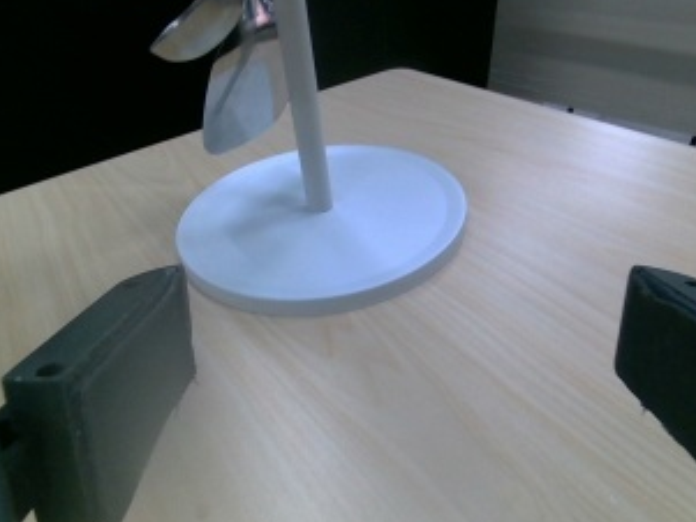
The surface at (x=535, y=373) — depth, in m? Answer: about 0.242m
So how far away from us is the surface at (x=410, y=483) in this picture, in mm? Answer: about 204mm
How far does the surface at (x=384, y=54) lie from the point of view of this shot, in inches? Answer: about 42.7in
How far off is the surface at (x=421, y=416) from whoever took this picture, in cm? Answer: about 22.9cm
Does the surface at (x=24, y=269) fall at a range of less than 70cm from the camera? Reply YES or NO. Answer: YES
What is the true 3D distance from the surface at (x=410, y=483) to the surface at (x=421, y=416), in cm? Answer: about 3.3cm
